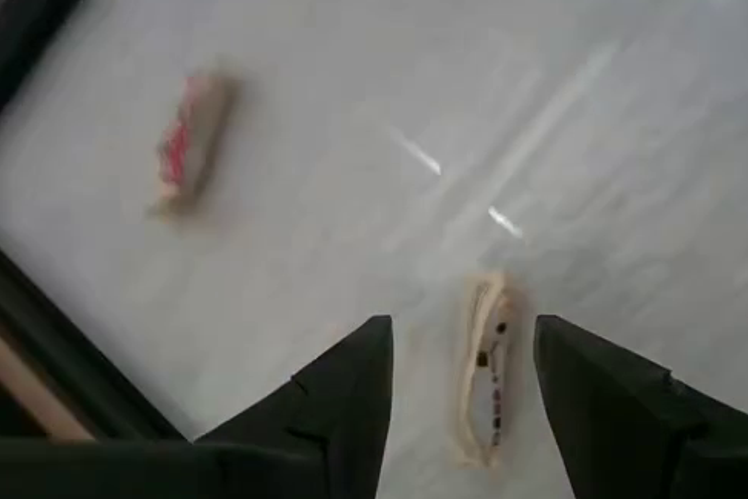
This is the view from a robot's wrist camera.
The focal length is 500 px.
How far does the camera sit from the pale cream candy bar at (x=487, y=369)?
Somewhere near 20.2cm.
